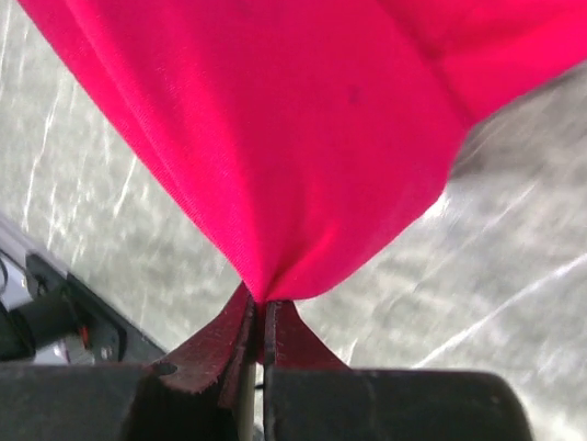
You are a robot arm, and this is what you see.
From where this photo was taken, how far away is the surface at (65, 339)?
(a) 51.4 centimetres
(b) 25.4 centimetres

a

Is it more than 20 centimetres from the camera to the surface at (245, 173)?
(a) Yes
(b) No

b

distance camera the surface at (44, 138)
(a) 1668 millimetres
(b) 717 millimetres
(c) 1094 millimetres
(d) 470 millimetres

d

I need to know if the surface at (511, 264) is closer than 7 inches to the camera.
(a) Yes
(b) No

b

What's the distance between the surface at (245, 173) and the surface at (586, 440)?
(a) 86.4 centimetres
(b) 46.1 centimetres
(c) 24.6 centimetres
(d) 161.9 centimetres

c

